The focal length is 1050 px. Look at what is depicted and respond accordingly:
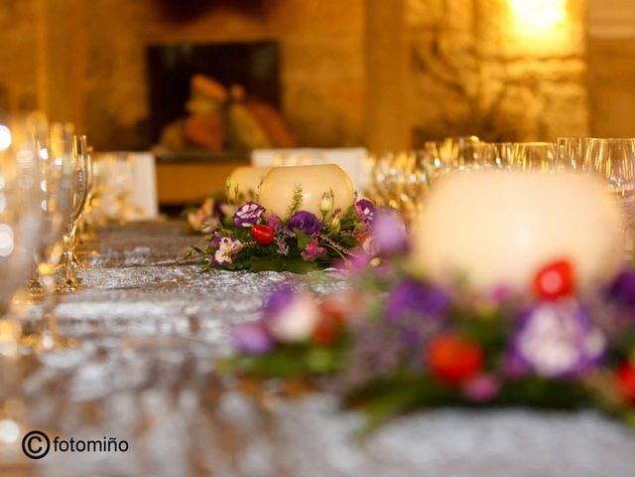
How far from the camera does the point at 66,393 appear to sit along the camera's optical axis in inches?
24.7

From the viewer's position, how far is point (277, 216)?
4.32 feet

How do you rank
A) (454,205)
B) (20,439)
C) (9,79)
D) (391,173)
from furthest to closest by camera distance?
(9,79) > (391,173) > (454,205) > (20,439)

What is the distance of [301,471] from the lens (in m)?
0.50

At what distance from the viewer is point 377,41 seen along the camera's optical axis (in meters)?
5.75

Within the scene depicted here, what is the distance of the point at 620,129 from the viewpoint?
647 centimetres

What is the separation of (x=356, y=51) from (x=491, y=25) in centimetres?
80

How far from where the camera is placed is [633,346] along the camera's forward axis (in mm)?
539

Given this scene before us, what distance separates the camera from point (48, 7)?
578 cm

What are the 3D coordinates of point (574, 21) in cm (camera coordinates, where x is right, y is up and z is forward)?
(142, 119, 580)

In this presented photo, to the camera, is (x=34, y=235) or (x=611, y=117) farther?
(x=611, y=117)

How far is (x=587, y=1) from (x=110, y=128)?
2912mm

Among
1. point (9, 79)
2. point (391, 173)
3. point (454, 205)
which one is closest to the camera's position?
point (454, 205)

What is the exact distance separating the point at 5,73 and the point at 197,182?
1.24 meters

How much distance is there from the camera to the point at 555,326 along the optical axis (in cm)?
53

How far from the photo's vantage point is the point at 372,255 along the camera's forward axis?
3.76ft

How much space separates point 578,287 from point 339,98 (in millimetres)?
5600

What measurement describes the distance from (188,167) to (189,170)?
0.06ft

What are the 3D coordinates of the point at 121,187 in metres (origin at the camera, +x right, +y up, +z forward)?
(-0.54, 0.14, 2.93)

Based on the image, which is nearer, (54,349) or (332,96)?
(54,349)

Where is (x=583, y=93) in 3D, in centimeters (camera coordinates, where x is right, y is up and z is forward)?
(148, 80, 583)

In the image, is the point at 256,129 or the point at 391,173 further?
the point at 256,129

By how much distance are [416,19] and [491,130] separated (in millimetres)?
741
